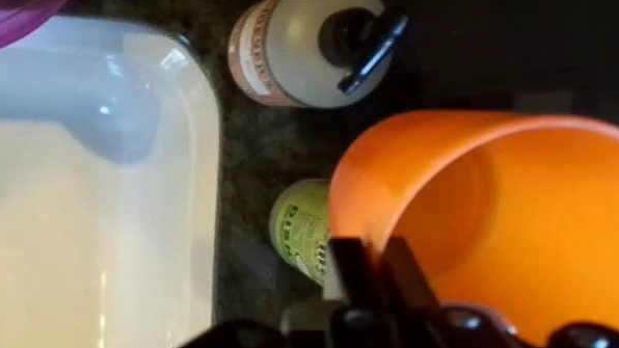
Looking at this photo, what's the depth of the spot at pixel (x=12, y=39)?
Answer: 0.44 m
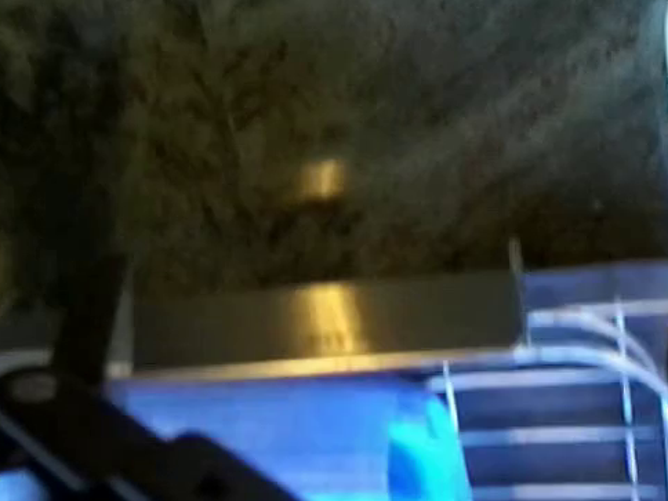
Looking at this photo, what's the depth of the spot at pixel (x=561, y=51)?
Answer: 0.45 m
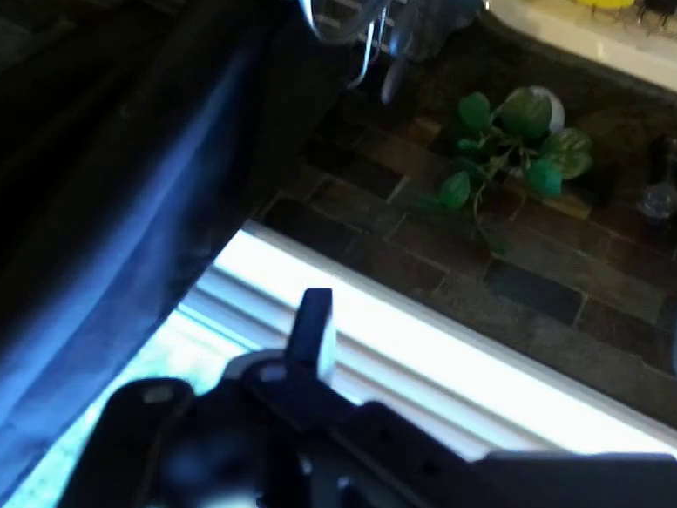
Looking at this photo, what's the depth of the spot at pixel (x=480, y=269)?
Answer: 0.63 m
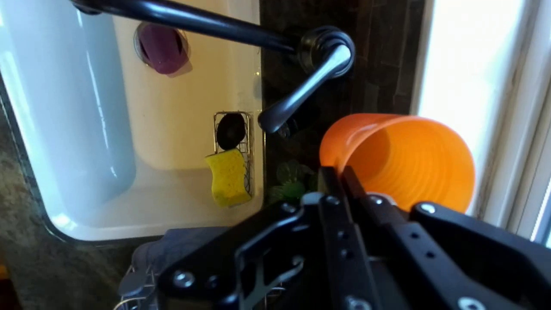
Looking at this photo, what's the depth of the spot at pixel (x=170, y=105)?
Answer: 0.74 m
